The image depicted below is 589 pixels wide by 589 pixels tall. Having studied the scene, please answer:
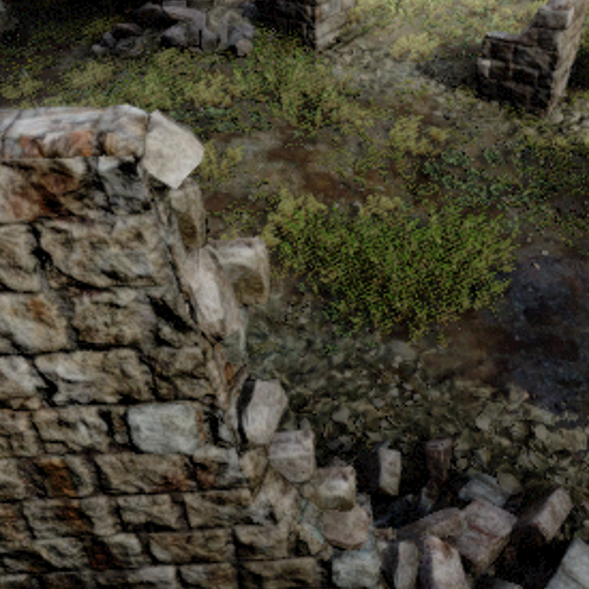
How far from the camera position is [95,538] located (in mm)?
4796

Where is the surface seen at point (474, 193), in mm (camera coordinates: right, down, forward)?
(2768, -1585, 10356)

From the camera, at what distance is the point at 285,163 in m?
10.3

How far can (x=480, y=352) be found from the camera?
27.1ft

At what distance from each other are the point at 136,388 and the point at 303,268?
5417 mm

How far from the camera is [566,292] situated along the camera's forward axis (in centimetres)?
881

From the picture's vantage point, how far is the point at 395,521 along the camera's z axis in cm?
661

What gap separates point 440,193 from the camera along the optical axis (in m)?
10.3

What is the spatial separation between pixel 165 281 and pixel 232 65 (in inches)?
380

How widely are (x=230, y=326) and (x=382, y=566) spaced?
2.76 meters

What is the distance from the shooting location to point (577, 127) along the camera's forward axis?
10991 millimetres

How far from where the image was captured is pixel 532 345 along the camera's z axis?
826cm

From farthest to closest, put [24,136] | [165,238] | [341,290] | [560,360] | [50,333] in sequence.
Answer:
[341,290]
[560,360]
[50,333]
[165,238]
[24,136]

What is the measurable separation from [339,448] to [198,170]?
4.62 meters

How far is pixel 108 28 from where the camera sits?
1462 cm

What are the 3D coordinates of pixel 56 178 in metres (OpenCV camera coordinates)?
(-1.05, -0.52, 3.01)

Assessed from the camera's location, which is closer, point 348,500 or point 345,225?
point 348,500

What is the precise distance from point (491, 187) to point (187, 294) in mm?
7834

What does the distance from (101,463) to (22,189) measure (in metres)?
1.93

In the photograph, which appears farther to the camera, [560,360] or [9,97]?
[9,97]

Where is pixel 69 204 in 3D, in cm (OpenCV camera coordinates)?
(-102, -42, 310)

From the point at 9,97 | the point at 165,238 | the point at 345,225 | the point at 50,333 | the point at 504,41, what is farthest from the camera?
the point at 9,97

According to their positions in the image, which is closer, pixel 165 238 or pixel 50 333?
pixel 165 238
